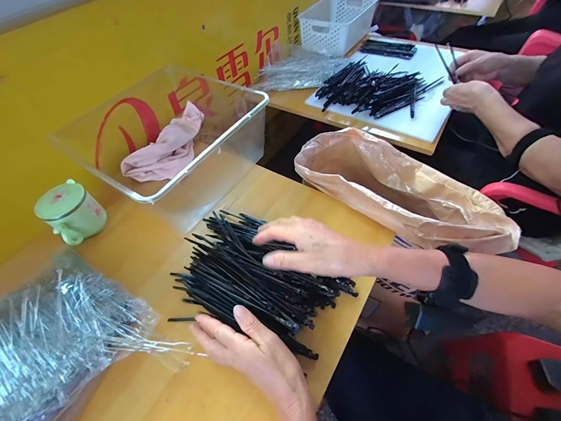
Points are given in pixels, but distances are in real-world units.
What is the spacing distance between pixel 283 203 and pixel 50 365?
0.427 m

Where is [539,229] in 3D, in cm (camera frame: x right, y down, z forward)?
(58.7, 4.3, 59.2)

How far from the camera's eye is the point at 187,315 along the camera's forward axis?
1.310 ft

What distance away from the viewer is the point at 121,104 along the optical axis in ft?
1.821

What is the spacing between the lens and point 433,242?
40.2 centimetres

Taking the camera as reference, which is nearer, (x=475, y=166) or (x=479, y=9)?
(x=475, y=166)

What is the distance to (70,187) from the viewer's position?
0.468 metres

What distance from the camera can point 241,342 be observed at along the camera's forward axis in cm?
30.8

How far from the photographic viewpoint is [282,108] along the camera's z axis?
80.7 cm

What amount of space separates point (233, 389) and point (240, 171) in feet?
1.341

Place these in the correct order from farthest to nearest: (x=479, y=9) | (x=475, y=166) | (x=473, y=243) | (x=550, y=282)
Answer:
(x=479, y=9), (x=475, y=166), (x=473, y=243), (x=550, y=282)

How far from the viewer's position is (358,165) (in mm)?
678

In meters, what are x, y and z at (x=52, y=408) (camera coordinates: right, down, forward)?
(-0.269, 0.233, 0.308)

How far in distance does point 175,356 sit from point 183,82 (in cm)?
62.2

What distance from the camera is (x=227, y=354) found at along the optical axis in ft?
1.039

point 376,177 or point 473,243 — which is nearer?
point 473,243

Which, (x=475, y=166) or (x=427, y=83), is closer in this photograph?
(x=475, y=166)

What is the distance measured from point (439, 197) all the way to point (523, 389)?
0.435 metres

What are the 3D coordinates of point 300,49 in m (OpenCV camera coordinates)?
(0.066, -0.528, 0.859)

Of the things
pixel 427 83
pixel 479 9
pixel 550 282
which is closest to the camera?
pixel 550 282

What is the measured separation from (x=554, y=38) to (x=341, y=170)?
0.959 metres

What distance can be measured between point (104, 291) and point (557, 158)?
77.1 cm

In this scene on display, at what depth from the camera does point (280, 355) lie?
29.7 centimetres
